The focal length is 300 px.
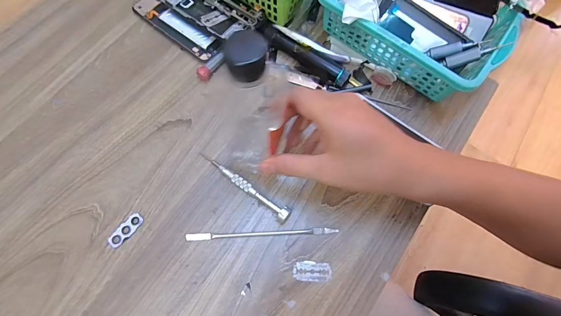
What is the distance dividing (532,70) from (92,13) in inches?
66.11

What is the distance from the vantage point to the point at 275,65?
1.334 feet

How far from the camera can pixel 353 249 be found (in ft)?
1.110

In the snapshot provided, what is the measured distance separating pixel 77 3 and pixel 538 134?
60.46 inches

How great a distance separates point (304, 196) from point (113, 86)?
287 mm

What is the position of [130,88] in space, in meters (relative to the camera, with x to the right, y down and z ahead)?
(-0.196, -0.091, 0.391)

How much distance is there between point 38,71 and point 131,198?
0.220 meters

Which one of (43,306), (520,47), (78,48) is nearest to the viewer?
(43,306)

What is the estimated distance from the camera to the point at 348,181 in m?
0.269

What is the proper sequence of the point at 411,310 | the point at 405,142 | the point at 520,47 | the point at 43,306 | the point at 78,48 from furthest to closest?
the point at 520,47 → the point at 411,310 → the point at 78,48 → the point at 43,306 → the point at 405,142

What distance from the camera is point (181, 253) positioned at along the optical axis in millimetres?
330

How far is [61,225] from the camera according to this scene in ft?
1.093

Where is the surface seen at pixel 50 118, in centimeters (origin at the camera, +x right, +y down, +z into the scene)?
(-28.7, -5.0, 37.2)

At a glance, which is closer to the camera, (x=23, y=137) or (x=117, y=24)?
(x=23, y=137)

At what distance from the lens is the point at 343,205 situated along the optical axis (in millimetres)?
355

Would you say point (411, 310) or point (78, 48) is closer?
point (78, 48)

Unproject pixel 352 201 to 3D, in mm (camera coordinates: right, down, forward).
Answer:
(86, 52, 357)

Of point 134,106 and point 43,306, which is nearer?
point 43,306

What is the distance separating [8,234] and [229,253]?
24.5 centimetres

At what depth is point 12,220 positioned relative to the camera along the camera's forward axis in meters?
0.334

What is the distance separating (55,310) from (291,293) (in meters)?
0.246

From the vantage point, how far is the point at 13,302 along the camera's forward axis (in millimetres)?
311

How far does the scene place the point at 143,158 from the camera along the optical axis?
361 mm
